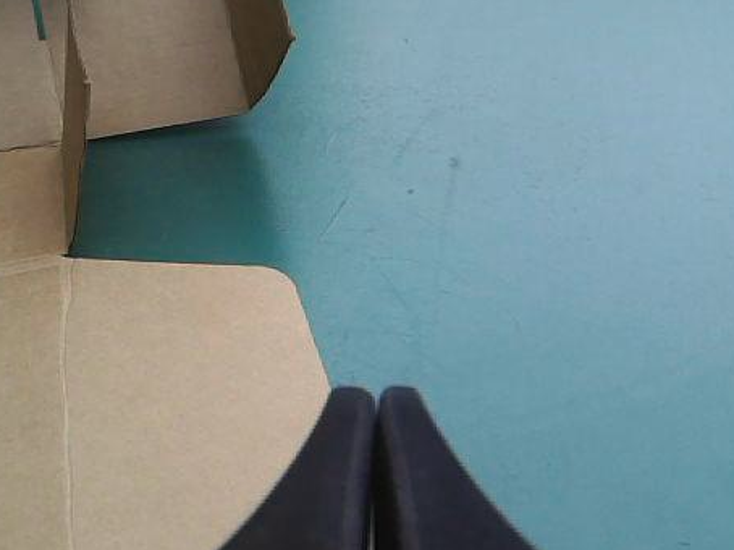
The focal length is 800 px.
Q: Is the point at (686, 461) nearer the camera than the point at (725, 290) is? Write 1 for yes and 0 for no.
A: 1
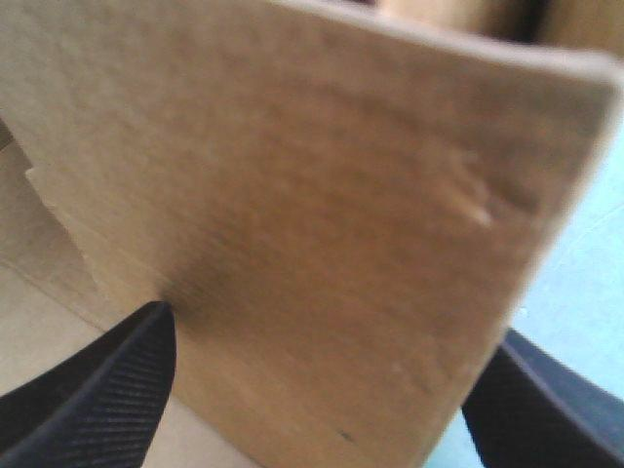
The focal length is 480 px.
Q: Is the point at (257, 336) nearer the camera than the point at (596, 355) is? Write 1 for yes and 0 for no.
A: 1
